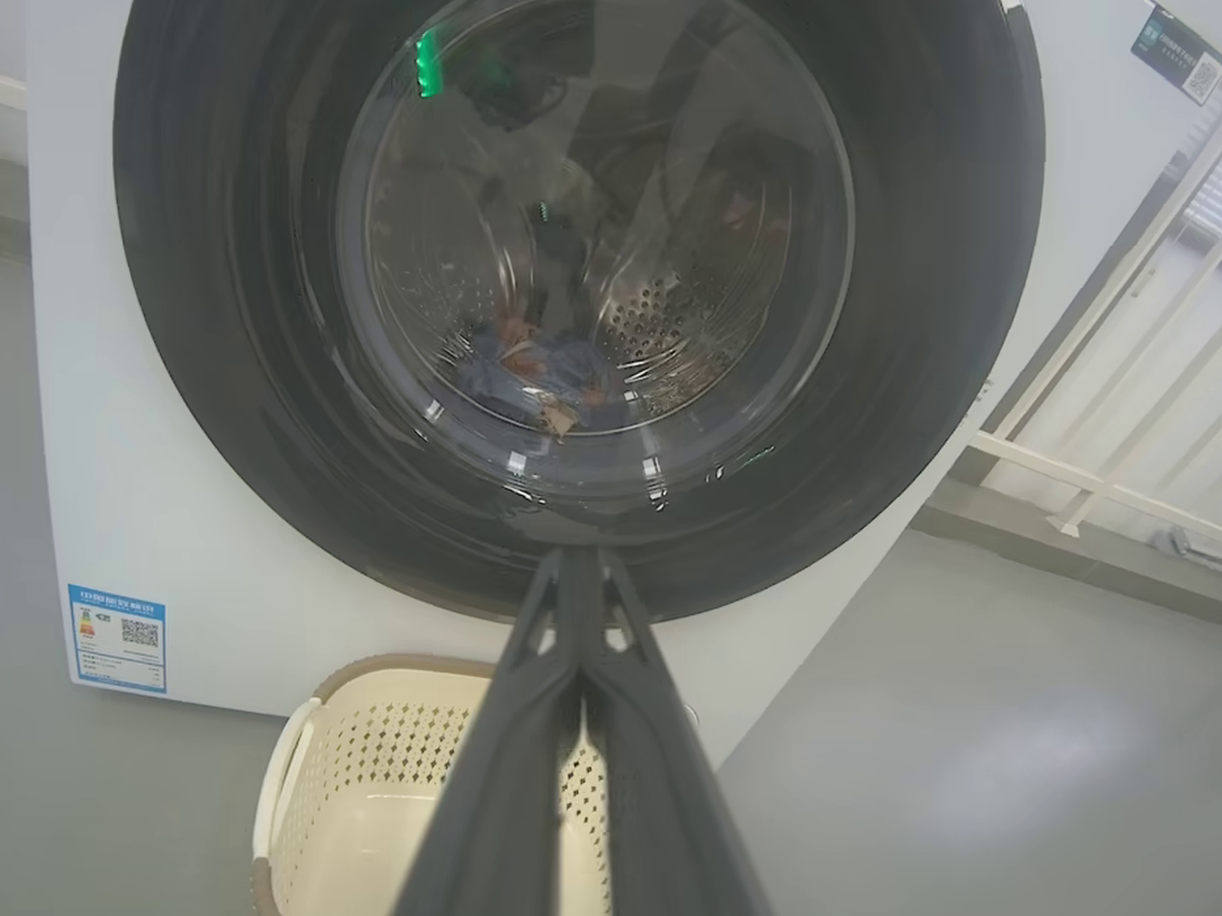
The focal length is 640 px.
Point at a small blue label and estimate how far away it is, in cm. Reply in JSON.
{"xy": [114, 620], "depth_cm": 46.1}
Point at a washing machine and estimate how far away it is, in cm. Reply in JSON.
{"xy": [359, 317], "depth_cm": 37.7}
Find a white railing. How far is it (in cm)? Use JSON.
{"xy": [1103, 483], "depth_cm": 151.4}
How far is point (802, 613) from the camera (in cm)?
51.9
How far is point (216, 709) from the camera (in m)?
0.53
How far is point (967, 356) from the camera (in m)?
0.37
